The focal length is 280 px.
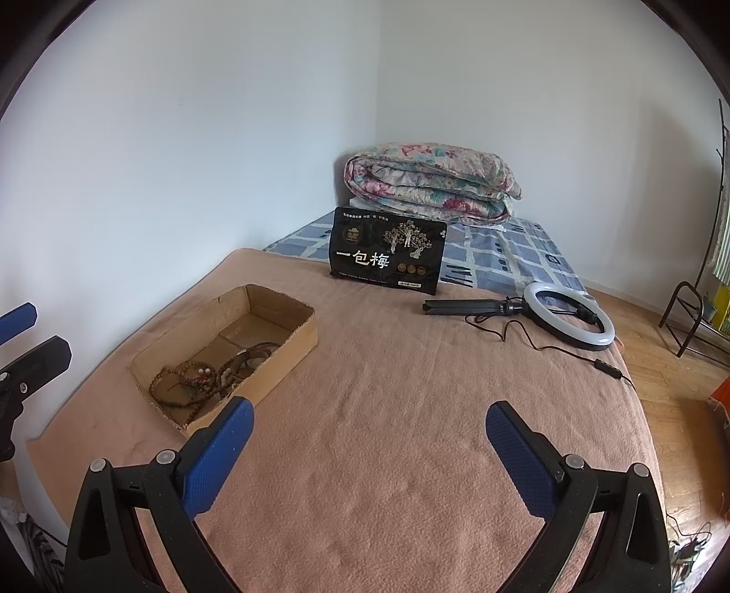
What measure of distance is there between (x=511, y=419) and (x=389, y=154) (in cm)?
114.7

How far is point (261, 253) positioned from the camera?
692 mm

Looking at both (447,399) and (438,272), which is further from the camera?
(438,272)

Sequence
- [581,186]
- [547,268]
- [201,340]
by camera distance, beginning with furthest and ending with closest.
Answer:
[581,186] → [547,268] → [201,340]

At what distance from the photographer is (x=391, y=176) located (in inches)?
42.00

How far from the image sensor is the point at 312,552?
0.629 feet

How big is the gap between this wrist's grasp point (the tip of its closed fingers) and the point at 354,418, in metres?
0.220

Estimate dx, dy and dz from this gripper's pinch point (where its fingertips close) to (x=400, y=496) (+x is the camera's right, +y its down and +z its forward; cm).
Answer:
(3.4, 14.9, 11.8)

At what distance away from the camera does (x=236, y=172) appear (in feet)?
2.001

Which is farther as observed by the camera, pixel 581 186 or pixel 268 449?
pixel 581 186

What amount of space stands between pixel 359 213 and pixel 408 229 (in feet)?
0.348

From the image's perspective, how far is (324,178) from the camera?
1045 millimetres

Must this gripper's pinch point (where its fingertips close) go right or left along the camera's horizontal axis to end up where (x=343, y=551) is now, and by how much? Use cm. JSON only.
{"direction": "left", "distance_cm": 2.3}

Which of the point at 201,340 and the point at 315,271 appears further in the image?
the point at 315,271

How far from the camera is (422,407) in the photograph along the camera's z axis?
0.346 metres

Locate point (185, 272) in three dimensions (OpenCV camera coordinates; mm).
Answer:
(-424, -105, 550)

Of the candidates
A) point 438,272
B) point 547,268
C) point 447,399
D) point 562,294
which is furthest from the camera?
point 547,268

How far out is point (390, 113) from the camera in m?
1.284

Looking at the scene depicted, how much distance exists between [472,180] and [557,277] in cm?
50.5

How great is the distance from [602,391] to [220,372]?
2.049 feet

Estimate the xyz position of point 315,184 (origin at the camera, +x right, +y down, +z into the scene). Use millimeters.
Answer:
(-200, -518, 995)

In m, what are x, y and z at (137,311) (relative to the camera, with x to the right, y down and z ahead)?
(-0.478, -0.012, 0.438)

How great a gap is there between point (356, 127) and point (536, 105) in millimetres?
1008

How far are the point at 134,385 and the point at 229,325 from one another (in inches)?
8.16

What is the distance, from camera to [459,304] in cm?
51.1

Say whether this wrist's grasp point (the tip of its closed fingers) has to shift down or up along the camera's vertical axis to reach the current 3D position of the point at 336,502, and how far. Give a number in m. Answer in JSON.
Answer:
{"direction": "down", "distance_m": 0.152}

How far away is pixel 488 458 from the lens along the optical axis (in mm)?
281
